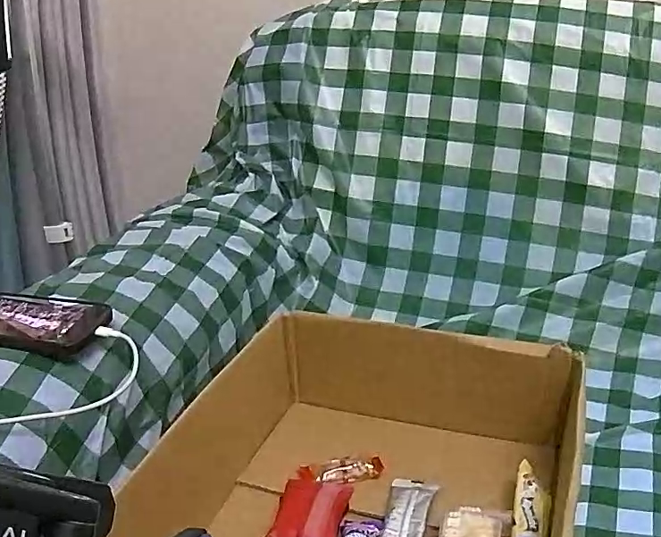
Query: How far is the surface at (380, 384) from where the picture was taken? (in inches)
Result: 23.8
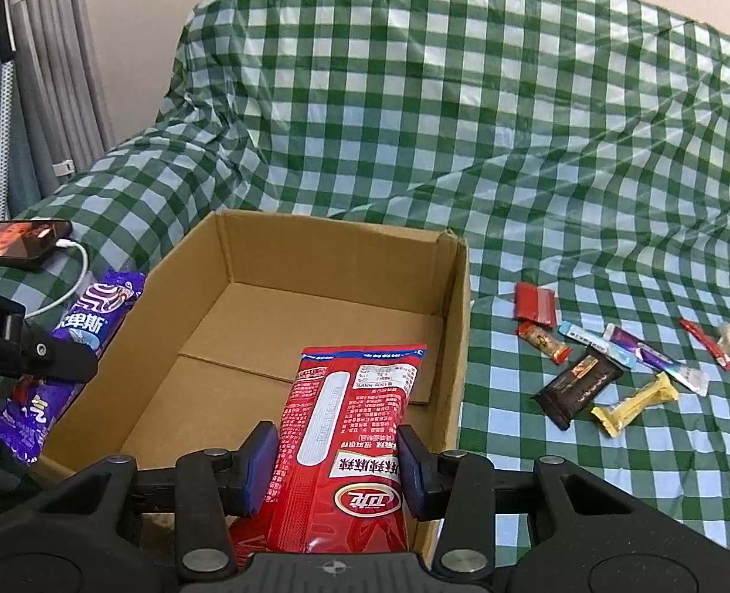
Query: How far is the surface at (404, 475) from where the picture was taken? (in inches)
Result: 4.4
